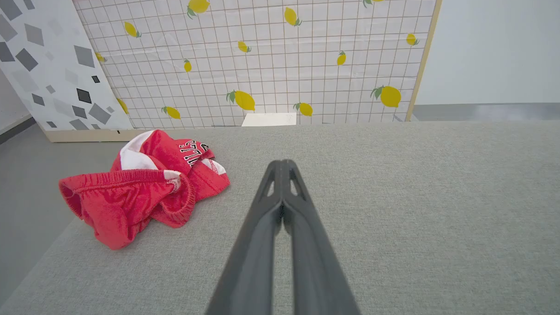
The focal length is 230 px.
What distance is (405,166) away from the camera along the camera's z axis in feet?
1.063

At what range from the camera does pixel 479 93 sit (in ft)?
3.453

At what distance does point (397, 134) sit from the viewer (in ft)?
1.322

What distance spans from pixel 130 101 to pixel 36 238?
624 millimetres

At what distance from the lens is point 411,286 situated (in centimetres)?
20.2

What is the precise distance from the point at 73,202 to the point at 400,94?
3.325 feet

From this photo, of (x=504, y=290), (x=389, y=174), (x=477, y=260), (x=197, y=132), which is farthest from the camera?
(x=197, y=132)

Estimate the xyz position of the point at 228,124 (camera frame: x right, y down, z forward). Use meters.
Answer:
(-0.237, -0.154, 1.028)

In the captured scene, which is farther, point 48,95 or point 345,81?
point 48,95

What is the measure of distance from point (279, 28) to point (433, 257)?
0.796m

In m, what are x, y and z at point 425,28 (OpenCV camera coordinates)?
(0.495, -0.439, 0.747)

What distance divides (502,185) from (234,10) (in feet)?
2.739

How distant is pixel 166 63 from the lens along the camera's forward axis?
0.871 metres

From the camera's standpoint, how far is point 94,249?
0.259 meters

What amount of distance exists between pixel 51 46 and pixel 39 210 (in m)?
0.671

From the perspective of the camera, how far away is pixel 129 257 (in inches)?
9.63

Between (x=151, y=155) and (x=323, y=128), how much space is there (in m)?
0.295

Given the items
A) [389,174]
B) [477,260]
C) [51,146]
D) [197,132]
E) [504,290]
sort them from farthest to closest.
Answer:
[51,146] → [197,132] → [389,174] → [477,260] → [504,290]

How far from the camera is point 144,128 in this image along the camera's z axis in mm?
1068

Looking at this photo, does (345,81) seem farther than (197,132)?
Yes

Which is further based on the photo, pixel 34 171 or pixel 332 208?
pixel 34 171

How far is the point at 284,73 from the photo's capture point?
87.0 centimetres

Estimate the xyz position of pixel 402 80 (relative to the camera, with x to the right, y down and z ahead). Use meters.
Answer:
(0.470, -0.296, 0.859)
